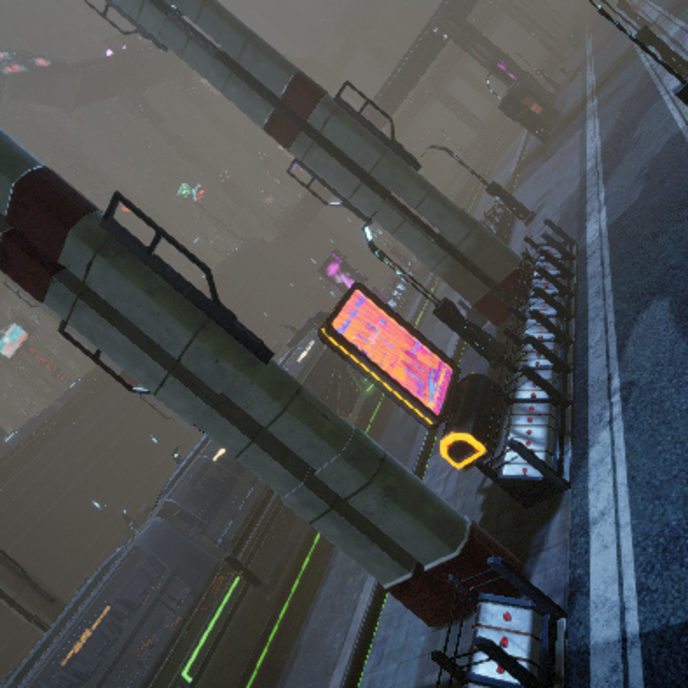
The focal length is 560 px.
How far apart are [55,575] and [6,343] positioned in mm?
25780

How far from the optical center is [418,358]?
30.0 meters

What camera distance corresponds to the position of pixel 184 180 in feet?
238

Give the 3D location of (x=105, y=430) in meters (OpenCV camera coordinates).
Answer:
(-16.32, 5.80, 37.13)

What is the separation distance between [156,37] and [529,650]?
746 inches

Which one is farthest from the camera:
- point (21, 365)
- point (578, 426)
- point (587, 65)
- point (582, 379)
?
point (21, 365)

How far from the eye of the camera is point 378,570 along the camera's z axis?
10.2 m

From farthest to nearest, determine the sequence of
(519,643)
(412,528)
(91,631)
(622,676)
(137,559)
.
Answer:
(137,559) → (91,631) → (412,528) → (519,643) → (622,676)

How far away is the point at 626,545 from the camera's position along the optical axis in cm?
834

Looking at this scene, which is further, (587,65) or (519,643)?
(587,65)

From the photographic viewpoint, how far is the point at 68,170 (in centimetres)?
6164

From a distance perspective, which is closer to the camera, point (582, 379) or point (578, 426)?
point (578, 426)

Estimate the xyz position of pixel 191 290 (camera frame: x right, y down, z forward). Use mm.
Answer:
(-2417, -851, 8534)

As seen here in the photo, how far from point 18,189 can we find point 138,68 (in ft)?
217

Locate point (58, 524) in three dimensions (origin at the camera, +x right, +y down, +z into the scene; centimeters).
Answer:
(-1695, 1059, 3228)

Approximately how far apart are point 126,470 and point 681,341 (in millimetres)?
34225

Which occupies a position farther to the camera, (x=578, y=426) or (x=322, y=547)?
(x=322, y=547)

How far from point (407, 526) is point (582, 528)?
8.89 feet

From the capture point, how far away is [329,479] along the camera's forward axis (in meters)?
9.30

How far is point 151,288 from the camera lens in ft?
27.8

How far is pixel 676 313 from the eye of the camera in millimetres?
11263

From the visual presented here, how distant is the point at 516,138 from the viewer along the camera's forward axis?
61.4 metres

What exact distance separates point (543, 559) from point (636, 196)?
40.3ft
